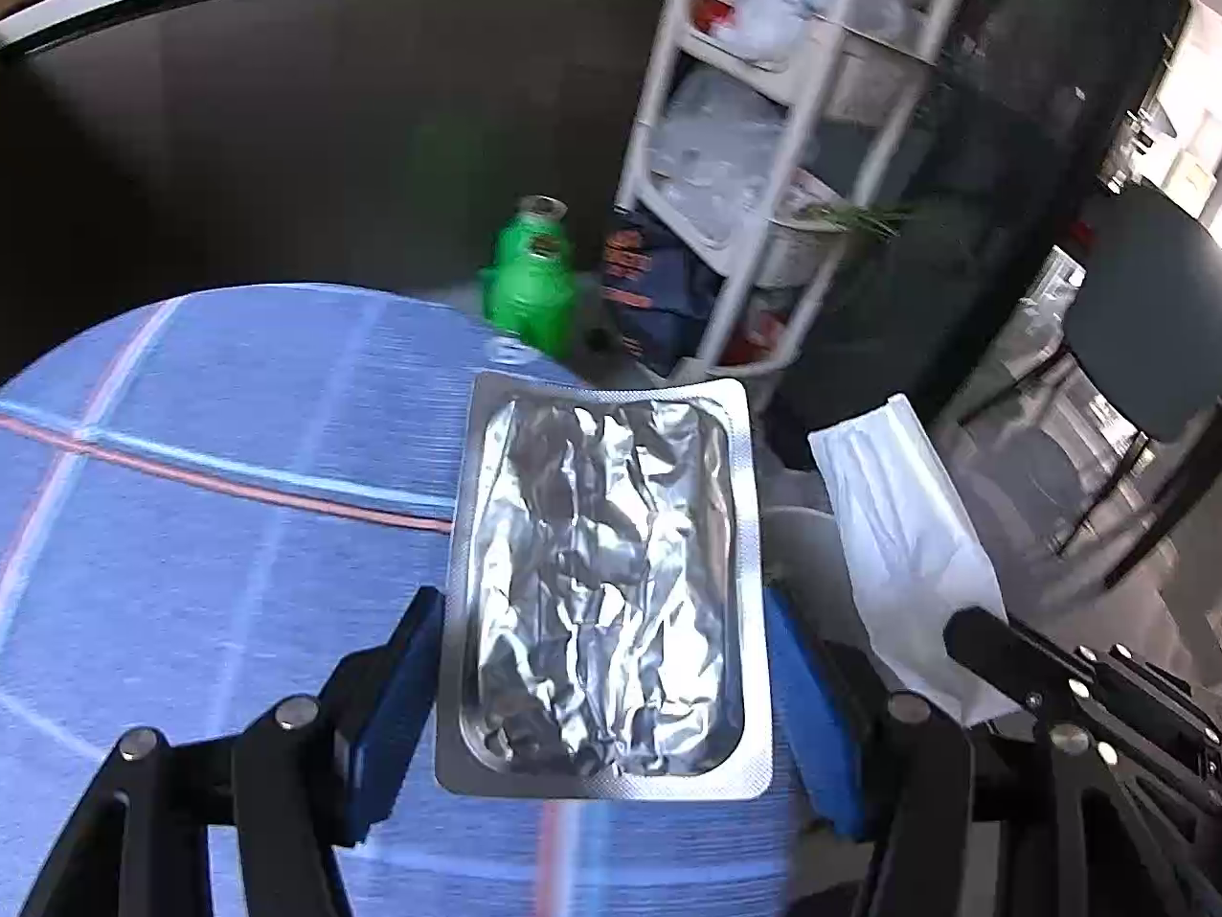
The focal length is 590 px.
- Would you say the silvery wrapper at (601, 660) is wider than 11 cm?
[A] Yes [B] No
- [B] No
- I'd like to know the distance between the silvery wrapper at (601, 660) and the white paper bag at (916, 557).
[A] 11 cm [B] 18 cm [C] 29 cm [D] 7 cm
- [A] 11 cm
